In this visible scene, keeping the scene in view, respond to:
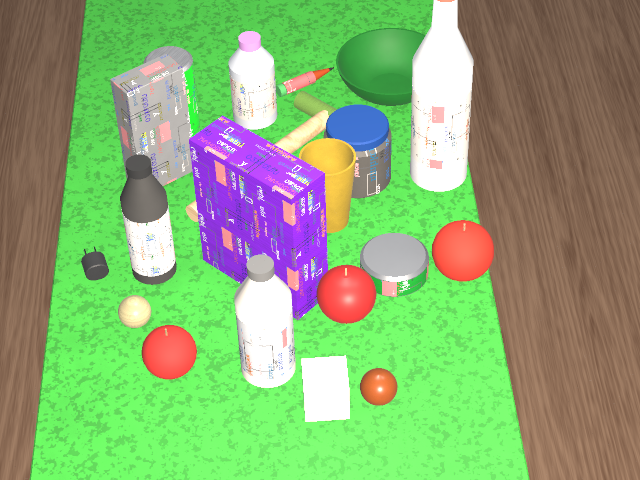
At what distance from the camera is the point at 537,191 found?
3.067 metres

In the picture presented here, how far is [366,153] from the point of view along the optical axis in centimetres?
180.4

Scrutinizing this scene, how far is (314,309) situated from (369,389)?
0.562ft

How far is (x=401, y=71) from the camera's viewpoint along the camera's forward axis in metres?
2.046

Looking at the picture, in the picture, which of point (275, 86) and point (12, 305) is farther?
point (12, 305)

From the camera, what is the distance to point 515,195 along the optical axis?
3060 mm

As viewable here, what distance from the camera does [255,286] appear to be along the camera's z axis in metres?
1.542

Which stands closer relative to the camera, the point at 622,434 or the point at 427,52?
the point at 427,52

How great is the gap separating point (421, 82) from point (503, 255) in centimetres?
122.3

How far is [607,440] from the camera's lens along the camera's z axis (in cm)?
258.0

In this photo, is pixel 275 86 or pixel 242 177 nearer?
pixel 242 177

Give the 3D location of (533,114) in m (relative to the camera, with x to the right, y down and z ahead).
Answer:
(0.493, -0.290, 3.255)

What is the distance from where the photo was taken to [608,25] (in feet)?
11.467

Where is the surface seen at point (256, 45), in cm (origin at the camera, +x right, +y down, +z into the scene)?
(-8.5, -26.1, 189.2)

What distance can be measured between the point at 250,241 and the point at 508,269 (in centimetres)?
130.9

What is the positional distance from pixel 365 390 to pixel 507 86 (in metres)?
1.866

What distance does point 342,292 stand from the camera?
1656 millimetres
